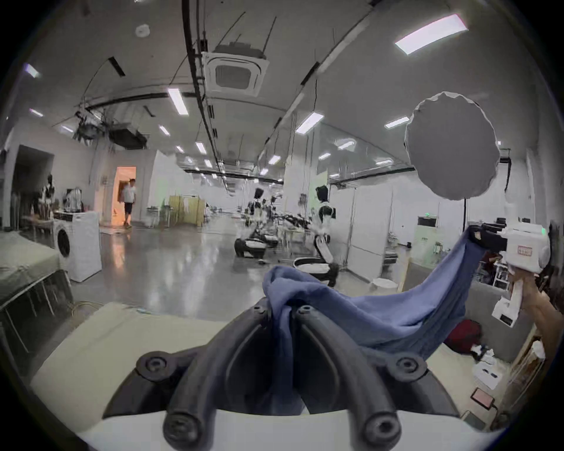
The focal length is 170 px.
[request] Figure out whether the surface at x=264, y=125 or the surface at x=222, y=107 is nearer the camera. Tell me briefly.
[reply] The surface at x=222, y=107, I think.
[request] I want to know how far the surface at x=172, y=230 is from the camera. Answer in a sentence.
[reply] That's 552 centimeters.
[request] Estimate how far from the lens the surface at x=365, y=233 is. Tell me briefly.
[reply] Somewhere near 290 centimeters.
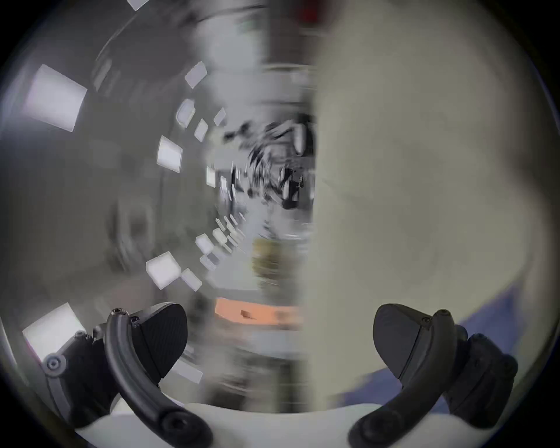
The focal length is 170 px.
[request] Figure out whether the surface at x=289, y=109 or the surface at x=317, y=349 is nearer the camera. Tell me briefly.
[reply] The surface at x=317, y=349, I think.
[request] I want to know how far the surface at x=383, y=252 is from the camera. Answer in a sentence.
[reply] That's 36 centimeters.
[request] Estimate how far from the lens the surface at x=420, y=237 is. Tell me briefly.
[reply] Somewhere near 24 centimeters.
